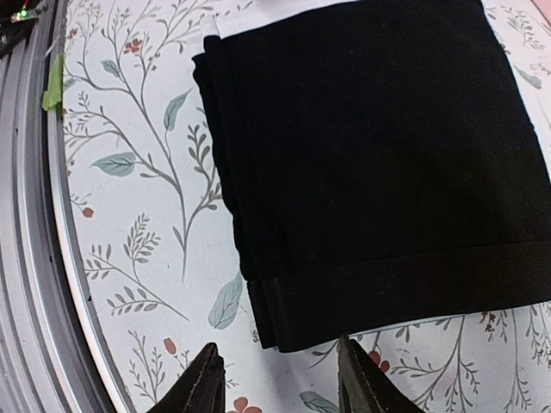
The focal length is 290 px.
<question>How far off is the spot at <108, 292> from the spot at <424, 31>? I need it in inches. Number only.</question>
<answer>9</answer>
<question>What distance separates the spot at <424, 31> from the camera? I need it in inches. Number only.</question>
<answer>6</answer>
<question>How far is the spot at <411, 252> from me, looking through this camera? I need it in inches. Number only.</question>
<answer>5</answer>
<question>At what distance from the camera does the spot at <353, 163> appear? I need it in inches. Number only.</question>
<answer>5</answer>
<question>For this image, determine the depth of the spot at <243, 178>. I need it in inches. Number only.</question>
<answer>5</answer>
